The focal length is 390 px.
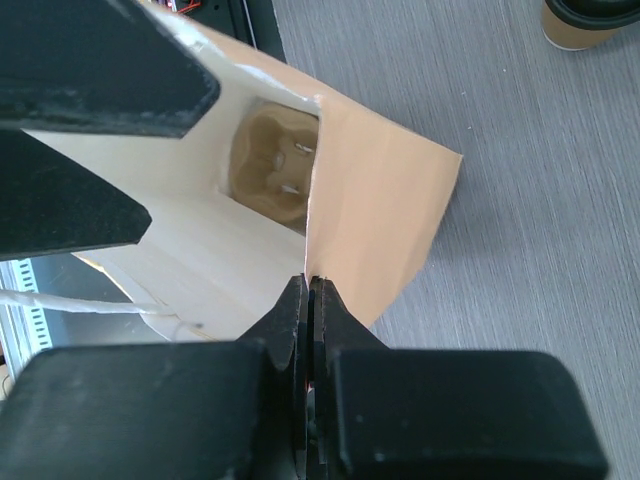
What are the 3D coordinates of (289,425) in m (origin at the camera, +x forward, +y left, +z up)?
(0.060, 0.005, -0.029)

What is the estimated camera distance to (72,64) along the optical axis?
55 mm

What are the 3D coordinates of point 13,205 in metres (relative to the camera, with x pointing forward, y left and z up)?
(0.114, 0.091, 0.010)

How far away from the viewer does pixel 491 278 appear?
1.305 feet

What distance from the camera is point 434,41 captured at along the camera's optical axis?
39.2 cm

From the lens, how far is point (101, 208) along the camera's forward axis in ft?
0.417

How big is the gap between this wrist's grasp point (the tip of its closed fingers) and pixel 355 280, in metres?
0.032

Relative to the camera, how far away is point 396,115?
413 millimetres

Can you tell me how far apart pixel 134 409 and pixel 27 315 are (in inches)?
30.89

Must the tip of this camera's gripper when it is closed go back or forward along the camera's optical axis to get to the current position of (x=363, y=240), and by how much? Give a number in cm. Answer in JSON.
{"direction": "forward", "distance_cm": 2.5}

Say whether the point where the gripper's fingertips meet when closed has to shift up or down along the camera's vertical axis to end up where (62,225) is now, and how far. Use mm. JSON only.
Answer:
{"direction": "up", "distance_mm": 22}

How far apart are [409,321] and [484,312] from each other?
0.078m

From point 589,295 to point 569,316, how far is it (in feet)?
0.088

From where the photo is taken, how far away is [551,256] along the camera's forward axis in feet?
1.236

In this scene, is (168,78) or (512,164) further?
(512,164)

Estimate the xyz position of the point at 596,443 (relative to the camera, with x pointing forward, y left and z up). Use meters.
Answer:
(0.030, -0.021, -0.016)

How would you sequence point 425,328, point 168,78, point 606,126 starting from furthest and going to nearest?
point 425,328 > point 606,126 > point 168,78

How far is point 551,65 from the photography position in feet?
1.181

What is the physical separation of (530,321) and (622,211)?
5.16 inches

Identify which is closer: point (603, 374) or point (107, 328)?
point (603, 374)

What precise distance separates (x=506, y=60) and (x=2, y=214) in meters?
0.409

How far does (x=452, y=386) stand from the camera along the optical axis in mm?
32

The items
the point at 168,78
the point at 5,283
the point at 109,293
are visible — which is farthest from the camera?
the point at 5,283

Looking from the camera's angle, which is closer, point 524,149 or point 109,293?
point 524,149

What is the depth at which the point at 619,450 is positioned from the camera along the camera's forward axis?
375mm

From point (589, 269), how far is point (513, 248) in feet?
0.226

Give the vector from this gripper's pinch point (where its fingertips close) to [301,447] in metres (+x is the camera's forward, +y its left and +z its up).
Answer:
(-0.076, 0.001, -0.021)
